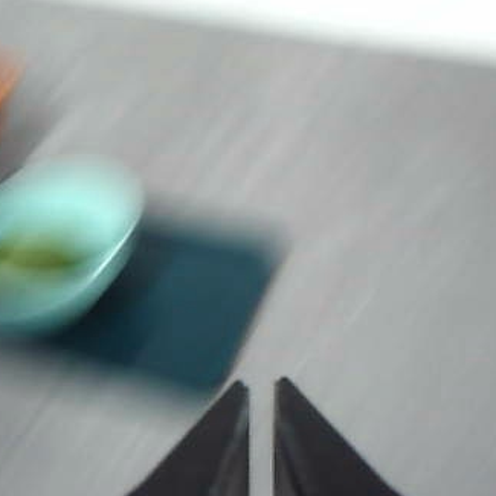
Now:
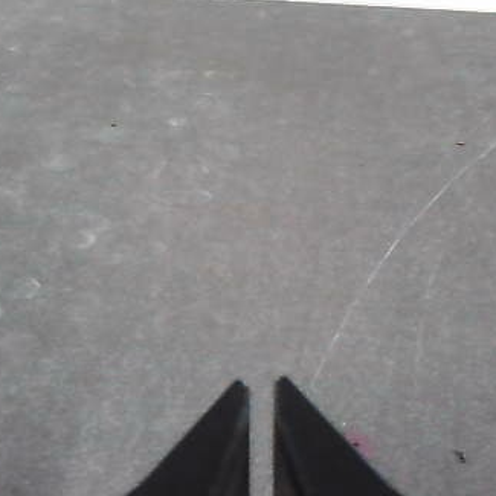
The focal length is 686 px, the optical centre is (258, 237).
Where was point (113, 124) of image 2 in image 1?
[375, 208]
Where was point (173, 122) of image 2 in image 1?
[419, 212]
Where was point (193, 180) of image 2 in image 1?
[428, 273]
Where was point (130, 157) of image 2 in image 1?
[385, 244]
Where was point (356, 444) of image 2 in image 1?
out of view
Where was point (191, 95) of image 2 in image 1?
[436, 182]
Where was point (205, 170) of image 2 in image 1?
[438, 264]
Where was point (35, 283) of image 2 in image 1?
[320, 346]
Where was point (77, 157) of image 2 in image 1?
[348, 239]
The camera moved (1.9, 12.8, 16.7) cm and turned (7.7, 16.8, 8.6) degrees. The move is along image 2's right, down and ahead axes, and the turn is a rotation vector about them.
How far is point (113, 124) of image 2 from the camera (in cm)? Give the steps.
Same point in image 1: (375, 208)
Lens distortion: small
With the camera's turn undone = (375, 208) rotated by (-7.7, -16.8, -8.6) degrees = (174, 299)
Parallax in y = 299 - 124 = 175 px
Pixels from centre = 299 - 237 = 62 px
Depth = (focal length × move down - pixels from centre × move ahead) / parallax = (686 × 12.8 - 62 × 16.7) / 175 = (8780.8 - 1035.4) / 175 = 7745.4 / 175 = 44.3 cm
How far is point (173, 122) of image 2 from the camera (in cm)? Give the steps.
Same point in image 1: (419, 212)
Lens distortion: small
With the camera's turn undone = (419, 212) rotated by (-7.7, -16.8, -8.6) degrees = (217, 296)
Parallax in y = 296 - 122 = 174 px
Pixels from centre = 296 - 237 = 59 px
Depth = (focal length × move down - pixels from centre × move ahead) / parallax = (686 × 12.8 - 59 × 16.7) / 174 = (8780.8 - 985.3) / 174 = 7795.5 / 174 = 44.8 cm
